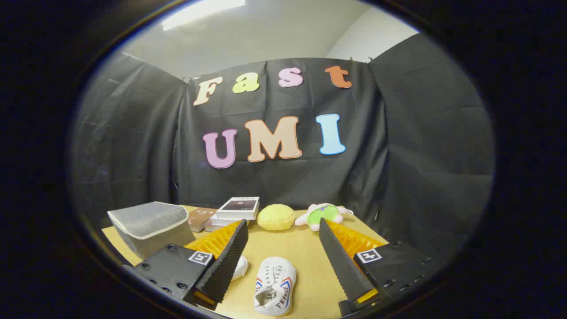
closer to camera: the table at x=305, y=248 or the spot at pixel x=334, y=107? The table at x=305, y=248
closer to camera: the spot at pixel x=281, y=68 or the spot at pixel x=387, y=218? The spot at pixel x=387, y=218
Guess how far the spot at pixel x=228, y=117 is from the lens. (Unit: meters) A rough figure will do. 1.10 metres
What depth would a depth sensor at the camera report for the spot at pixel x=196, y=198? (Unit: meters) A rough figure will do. 1.08 metres
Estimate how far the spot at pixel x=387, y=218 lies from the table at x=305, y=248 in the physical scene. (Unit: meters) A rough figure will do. 0.84 metres
